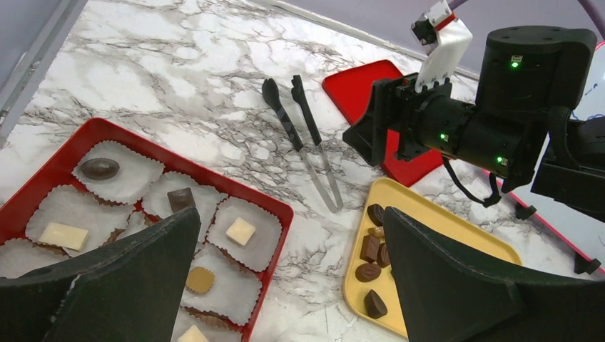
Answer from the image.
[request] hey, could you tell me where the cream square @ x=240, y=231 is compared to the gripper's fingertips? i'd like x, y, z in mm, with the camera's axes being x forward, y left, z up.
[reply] (224, 71, -50)
